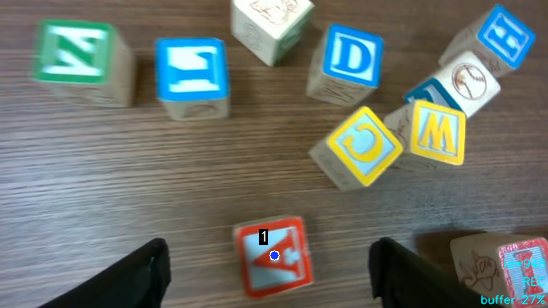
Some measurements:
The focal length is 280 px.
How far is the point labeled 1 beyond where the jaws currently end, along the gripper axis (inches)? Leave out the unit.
0.7
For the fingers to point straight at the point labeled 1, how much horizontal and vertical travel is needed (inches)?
0.0 to the right, 0.8 down
